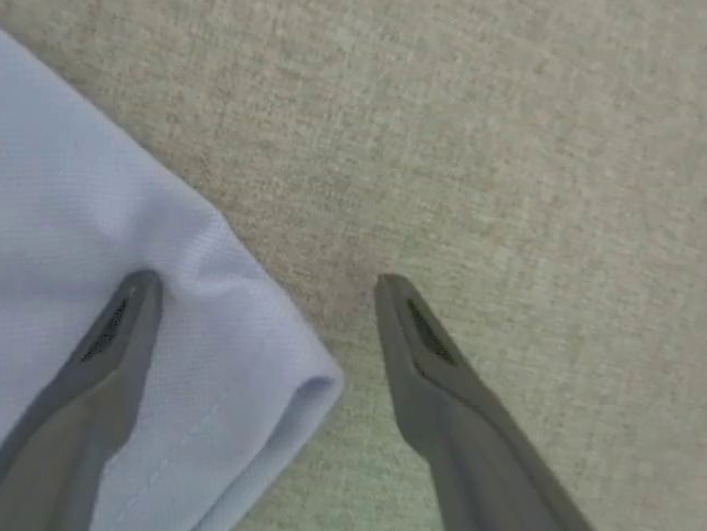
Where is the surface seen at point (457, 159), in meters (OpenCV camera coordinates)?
(0.021, -0.022, 0.114)

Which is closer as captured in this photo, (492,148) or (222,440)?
(222,440)

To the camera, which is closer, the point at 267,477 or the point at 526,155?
the point at 267,477

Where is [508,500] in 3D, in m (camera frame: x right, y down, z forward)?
(0.018, 0.028, 0.069)

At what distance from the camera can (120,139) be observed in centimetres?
8.2

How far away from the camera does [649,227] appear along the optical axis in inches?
5.53

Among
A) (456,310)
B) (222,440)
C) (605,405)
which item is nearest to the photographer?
(222,440)

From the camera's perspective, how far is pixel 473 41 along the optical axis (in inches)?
4.48

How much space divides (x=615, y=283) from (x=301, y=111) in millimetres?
86

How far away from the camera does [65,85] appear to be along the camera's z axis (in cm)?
7.8

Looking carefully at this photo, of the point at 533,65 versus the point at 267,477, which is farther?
the point at 533,65

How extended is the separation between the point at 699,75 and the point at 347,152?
100 millimetres

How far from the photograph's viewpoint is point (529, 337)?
126 millimetres

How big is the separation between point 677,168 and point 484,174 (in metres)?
0.059

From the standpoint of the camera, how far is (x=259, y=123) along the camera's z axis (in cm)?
9.5

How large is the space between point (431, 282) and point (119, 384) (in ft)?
0.209

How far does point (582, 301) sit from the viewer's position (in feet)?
0.434

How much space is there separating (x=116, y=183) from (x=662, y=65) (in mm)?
129

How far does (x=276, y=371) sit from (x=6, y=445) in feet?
0.147

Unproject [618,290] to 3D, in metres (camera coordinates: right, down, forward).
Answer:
(0.061, 0.006, 0.137)

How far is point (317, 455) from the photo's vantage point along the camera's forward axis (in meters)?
0.106

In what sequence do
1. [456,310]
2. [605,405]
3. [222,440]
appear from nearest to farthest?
[222,440] < [456,310] < [605,405]

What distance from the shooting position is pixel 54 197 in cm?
8.0
